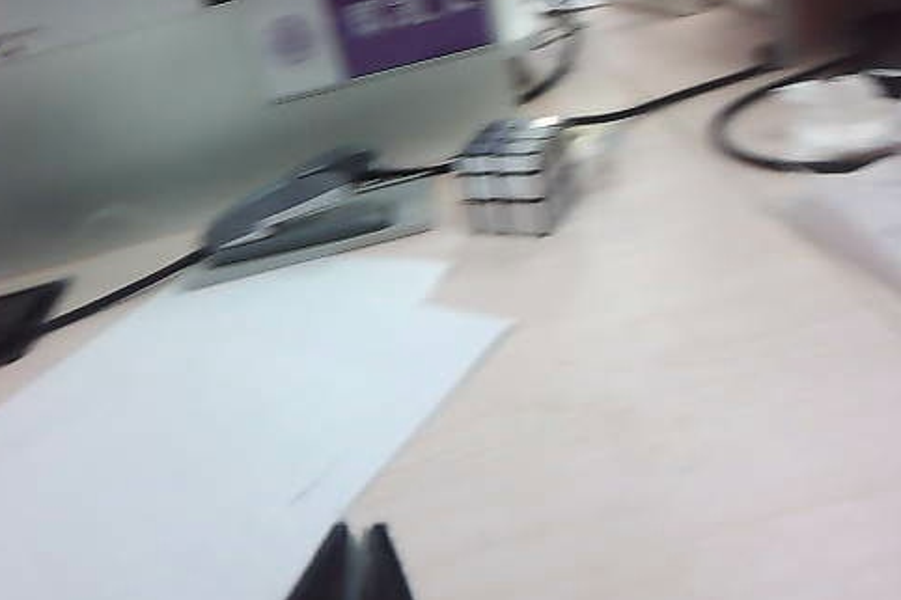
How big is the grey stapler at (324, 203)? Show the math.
True size ≈ 16.7 cm
Edges: (208, 232), (424, 179)
Apparent size = √((424 − 208)² + (232 − 179)²) = 222 px
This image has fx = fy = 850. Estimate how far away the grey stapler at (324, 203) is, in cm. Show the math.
Depth = focal length × true size / apparent size = 850 × 16.7 / 222 = 63.9 cm
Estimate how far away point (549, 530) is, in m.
0.33
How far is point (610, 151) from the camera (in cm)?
62.2
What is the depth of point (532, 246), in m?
0.53
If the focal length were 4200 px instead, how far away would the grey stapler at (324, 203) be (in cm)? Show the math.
Depth = focal length × true size / apparent size = 4200 × 16.7 / 222 = 315.9 cm
